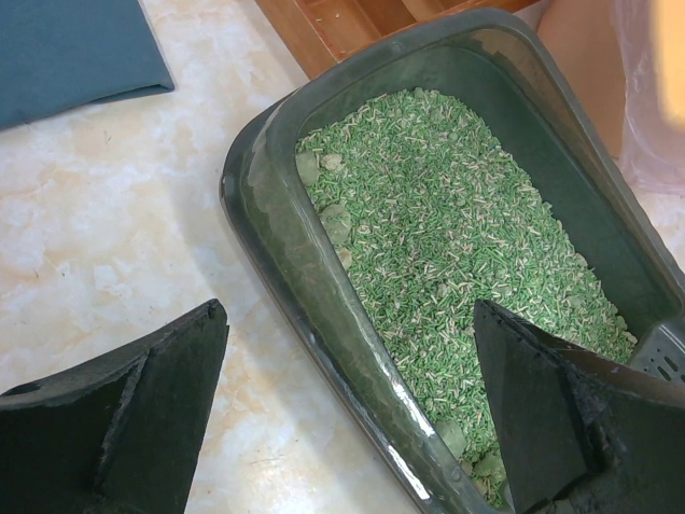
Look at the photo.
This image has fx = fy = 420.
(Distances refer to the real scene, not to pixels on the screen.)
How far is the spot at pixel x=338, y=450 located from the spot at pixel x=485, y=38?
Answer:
I get 30.5 centimetres.
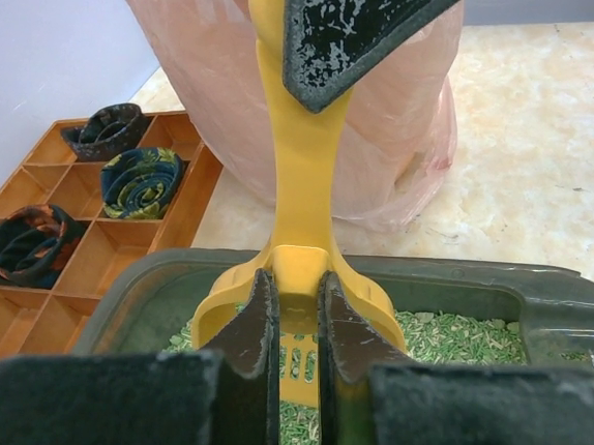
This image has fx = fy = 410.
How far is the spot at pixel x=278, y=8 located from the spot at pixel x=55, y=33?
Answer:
I get 61.1 centimetres.
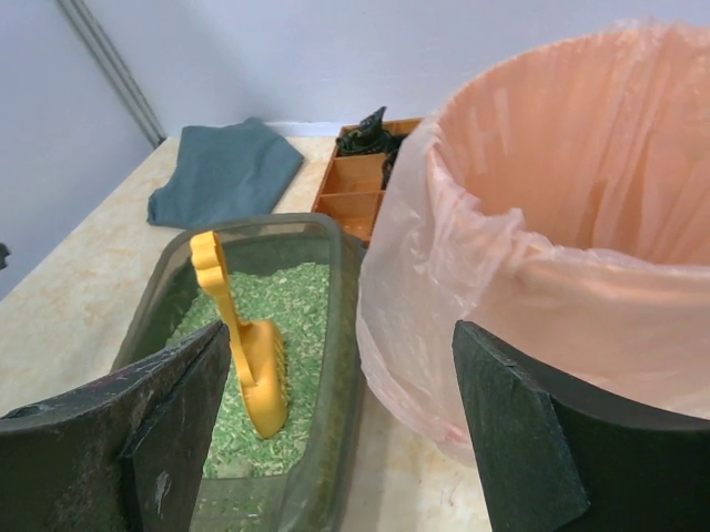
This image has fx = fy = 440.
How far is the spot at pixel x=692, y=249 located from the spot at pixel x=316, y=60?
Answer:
I get 60.8 centimetres.
